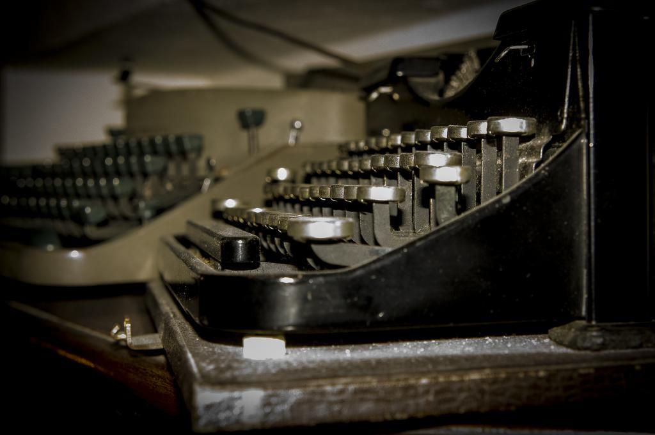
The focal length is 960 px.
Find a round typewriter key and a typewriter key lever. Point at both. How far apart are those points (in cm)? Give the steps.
Round typewriter key: pixel (320, 228), depth ~ 24.7 cm
Typewriter key lever: pixel (510, 143), depth ~ 26.8 cm
Offset in the image plane ~ 5.8 cm
Depth offset = 26.8 - 24.7 = 2.1 cm
Distance = sqrt(offset in the image plane**2 + depth offset**2) = sqrt(5.8**2 + 2.1**2) = 6.2 cm
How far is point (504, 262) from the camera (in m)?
0.26
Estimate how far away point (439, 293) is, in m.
0.25
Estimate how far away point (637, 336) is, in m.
0.26
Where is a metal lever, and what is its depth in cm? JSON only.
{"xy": [136, 340], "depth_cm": 30.1}
